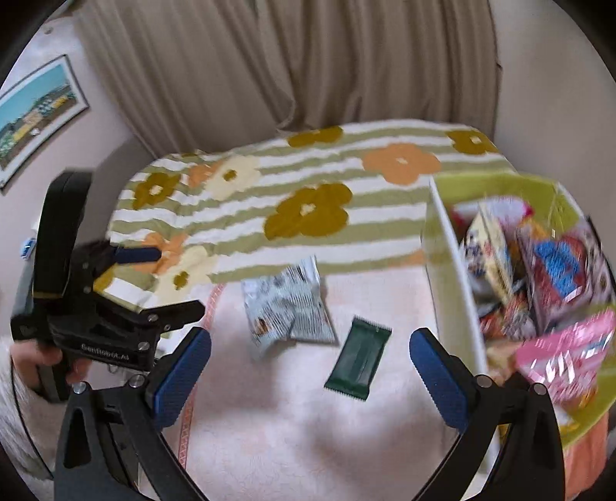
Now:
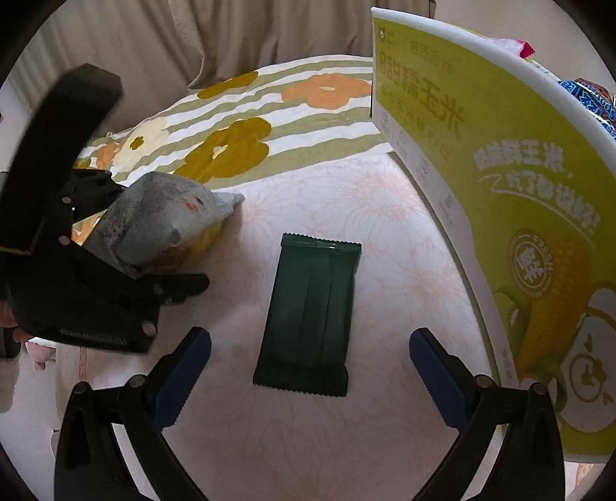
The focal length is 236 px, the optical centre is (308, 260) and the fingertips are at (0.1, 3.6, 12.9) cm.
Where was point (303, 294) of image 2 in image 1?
[357, 351]
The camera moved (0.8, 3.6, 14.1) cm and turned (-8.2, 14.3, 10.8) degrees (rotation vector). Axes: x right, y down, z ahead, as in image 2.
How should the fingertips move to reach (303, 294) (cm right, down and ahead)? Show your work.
Same point in image 1: (357, 351)
Lens distortion: small
Without the rotation = (357, 351) rotated by (8.2, -14.3, -10.8) degrees = (309, 308)
Shift in y = 308 − 294 = 14 px
Pixels from centre = 308 − 260 = 48 px
Depth = (focal length × move down − pixels from centre × move ahead) / shift = (236 × 3.6 − 48 × 14.1) / 14 = (849.6 − 676.8) / 14 = 172.8 / 14 = 12.3 cm
Right of the camera = (x − centre x) × depth / focal length = (303 − 308) × 12.3 / 236 = -0.3 cm
Down from the camera = (y − centre y) × depth / focal length = (294 − 260) × 12.3 / 236 = 1.8 cm
Offset = (right, down, depth) − fingertips = (-0.3, 1.8, 12.3) − (0.1, 3.6, 12.9) = (-0.4, -1.8, -0.6) cm
Between the fingers? no
